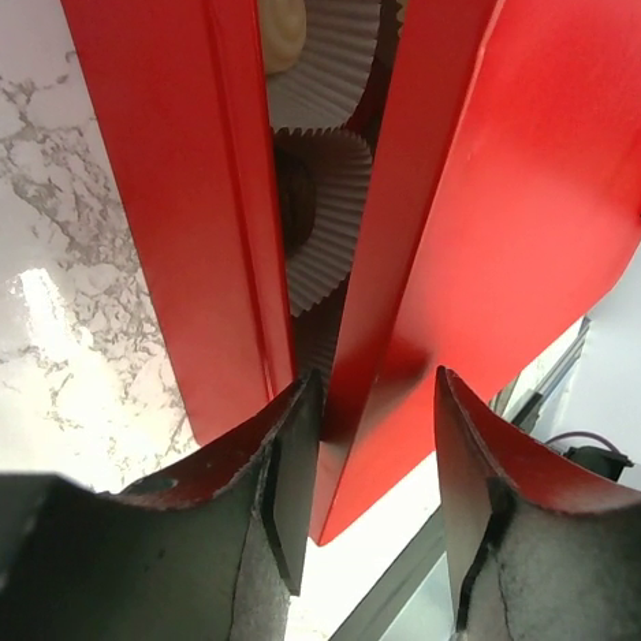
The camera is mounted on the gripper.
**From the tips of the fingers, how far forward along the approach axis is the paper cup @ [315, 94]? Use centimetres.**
I'd say 7.8 centimetres.

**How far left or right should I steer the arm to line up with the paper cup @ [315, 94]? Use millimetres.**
18 millimetres left, more or less.

